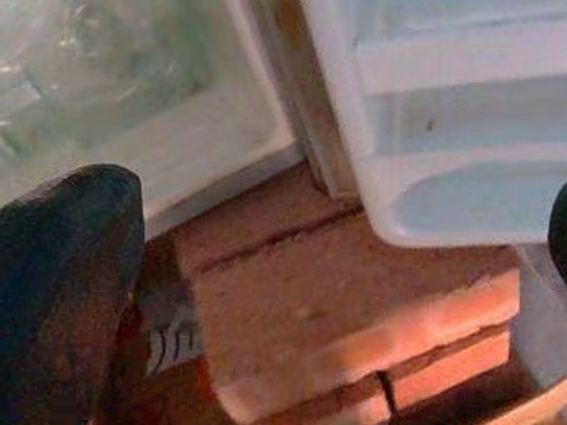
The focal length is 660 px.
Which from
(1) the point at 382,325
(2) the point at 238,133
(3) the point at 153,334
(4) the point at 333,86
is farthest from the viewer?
(3) the point at 153,334

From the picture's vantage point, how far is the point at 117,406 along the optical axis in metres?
0.661

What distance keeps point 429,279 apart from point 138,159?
0.762 feet

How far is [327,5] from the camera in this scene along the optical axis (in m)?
0.222

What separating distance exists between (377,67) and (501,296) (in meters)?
0.258

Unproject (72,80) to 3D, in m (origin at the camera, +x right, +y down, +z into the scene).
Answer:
(-0.154, -0.097, 0.488)

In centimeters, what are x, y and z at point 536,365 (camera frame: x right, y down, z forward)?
(23.5, 14.2, 61.6)

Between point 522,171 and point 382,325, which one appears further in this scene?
point 382,325

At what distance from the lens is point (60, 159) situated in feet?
1.716

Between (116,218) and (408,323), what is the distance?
0.376m

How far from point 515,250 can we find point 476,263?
28 millimetres

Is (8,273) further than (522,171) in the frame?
No

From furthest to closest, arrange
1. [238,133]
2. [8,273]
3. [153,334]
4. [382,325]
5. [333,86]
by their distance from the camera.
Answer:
[153,334] → [238,133] → [382,325] → [333,86] → [8,273]

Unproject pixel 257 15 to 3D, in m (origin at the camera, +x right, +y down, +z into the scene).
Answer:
(-0.014, -0.105, 0.347)

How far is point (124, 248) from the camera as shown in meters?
0.096

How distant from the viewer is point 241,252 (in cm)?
49.4

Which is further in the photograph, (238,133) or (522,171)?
(238,133)

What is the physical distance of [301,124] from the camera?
0.414m

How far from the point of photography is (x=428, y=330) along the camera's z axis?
45.8 cm

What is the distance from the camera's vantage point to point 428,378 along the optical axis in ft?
1.649

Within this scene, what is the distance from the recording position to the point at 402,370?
1.609ft

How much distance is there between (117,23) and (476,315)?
0.328m

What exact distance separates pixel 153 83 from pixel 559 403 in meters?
0.411
